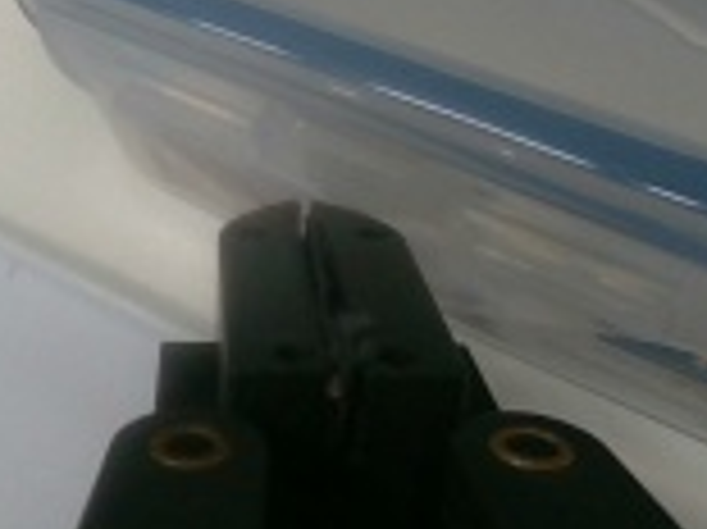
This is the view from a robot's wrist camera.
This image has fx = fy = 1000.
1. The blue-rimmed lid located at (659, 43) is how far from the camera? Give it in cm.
around 8.4 cm
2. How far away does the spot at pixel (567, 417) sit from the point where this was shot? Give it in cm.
around 10.7 cm
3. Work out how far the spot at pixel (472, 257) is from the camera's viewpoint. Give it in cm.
around 9.8 cm
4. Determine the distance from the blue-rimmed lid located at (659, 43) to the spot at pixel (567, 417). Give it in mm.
around 41 mm
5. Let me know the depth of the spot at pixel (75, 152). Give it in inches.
around 6.2 in
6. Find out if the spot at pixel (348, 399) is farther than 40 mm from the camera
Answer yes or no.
yes
